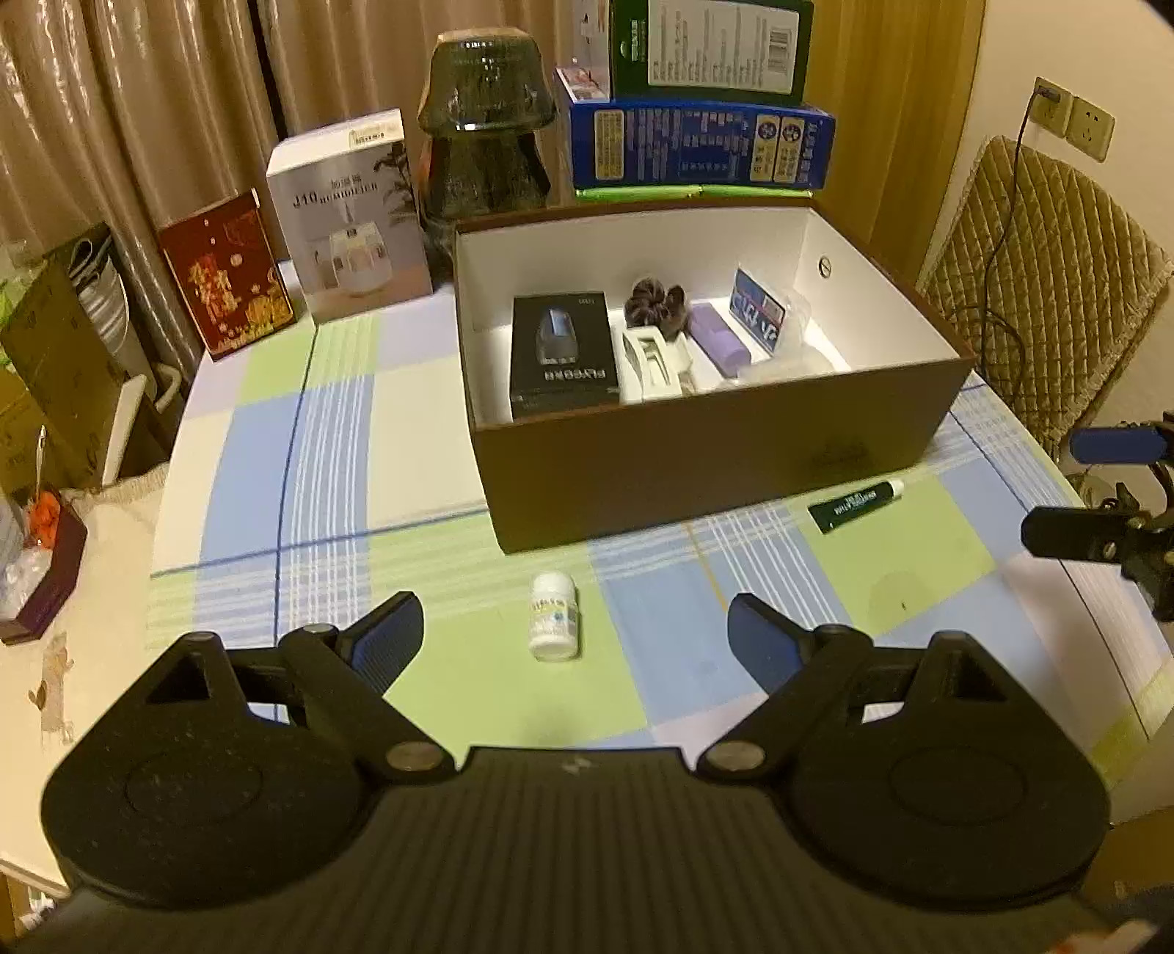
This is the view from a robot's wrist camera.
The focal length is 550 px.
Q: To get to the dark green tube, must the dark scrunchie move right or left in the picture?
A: Right.
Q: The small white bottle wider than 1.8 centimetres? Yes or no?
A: Yes.
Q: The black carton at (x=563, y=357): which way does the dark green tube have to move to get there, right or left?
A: Left.
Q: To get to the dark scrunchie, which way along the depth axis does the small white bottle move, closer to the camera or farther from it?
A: Farther.
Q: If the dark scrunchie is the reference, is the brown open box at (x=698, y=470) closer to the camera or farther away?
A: Closer.
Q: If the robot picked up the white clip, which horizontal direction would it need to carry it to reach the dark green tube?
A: Right.
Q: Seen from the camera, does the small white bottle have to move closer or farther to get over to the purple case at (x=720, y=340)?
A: Farther.
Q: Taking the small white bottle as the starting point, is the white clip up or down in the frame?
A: Up.
